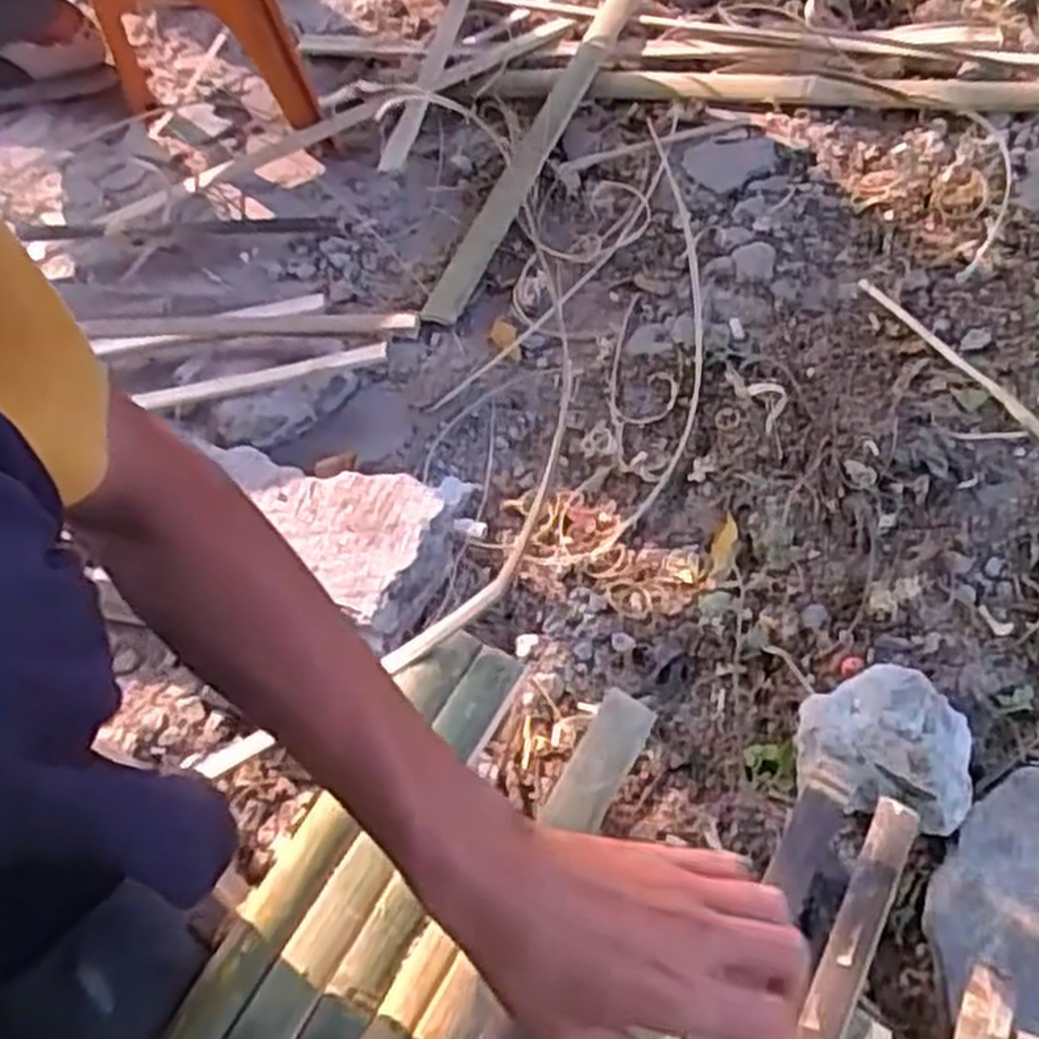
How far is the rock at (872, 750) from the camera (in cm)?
58.3
